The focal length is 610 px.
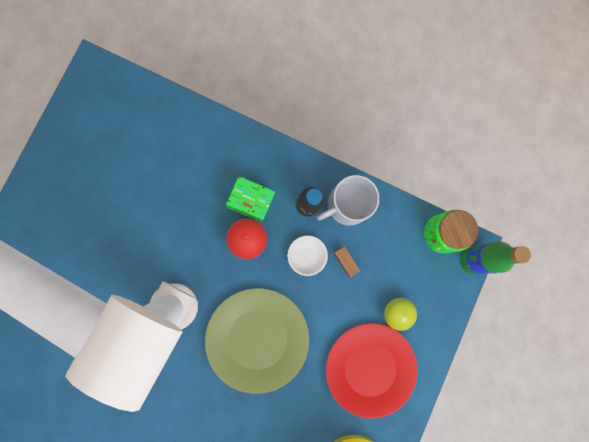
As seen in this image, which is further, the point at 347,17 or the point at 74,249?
the point at 347,17

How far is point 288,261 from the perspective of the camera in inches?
48.60

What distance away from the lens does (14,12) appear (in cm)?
189.3

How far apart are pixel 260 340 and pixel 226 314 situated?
0.086m

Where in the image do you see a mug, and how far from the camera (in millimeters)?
[352,201], 1277 millimeters

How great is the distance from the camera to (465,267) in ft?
4.160

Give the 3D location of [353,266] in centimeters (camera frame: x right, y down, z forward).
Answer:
(12.1, 9.2, 124.0)

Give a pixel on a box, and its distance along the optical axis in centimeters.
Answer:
[249,199], 120.7 centimeters

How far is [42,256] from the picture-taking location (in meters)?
1.216

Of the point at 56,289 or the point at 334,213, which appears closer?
the point at 56,289

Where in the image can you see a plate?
(257, 341)

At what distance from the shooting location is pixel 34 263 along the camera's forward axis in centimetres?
58.3

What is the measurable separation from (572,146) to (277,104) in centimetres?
98.5

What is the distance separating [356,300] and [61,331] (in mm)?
801

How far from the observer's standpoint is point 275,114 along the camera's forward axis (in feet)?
6.331

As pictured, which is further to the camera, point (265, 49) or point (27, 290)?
point (265, 49)

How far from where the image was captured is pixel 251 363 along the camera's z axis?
4.018ft

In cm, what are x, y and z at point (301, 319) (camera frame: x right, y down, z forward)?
(1.4, 19.9, 123.0)

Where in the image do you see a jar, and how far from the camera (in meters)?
(451,231), 1.185 meters

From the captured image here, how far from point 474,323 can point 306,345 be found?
0.879 metres

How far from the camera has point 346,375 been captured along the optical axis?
4.062 ft
